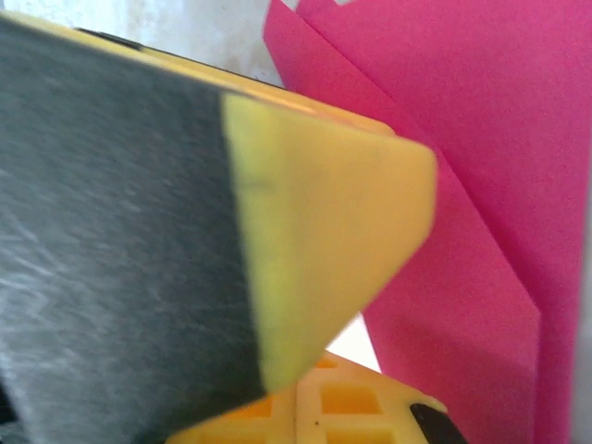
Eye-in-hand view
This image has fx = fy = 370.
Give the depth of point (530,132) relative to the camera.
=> 6.8 cm
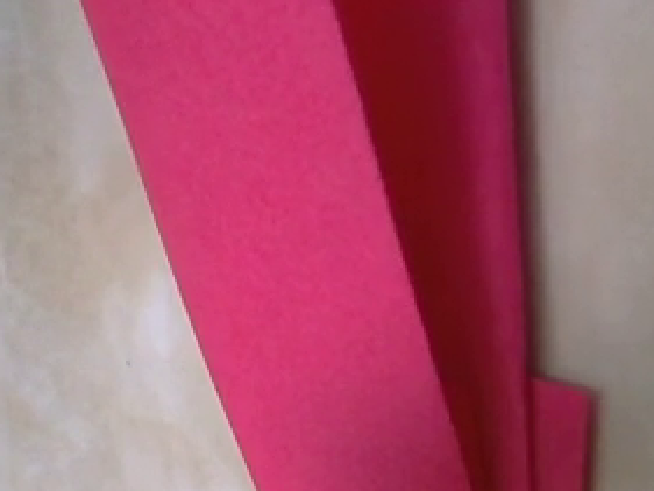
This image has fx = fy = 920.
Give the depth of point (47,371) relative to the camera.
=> 14.7 cm
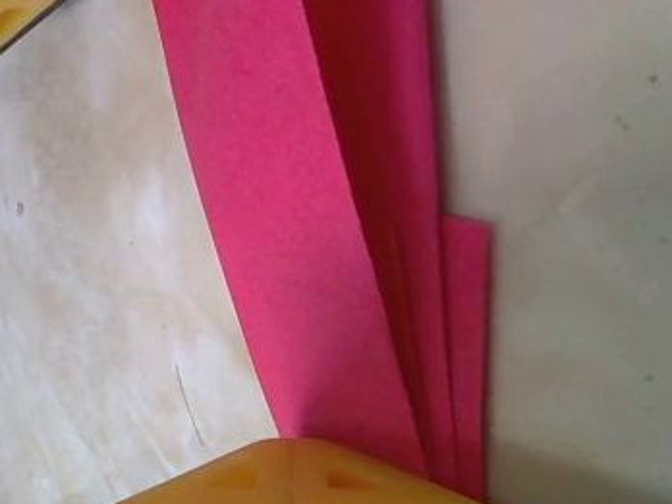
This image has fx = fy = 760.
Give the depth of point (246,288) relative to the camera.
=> 9.4 cm
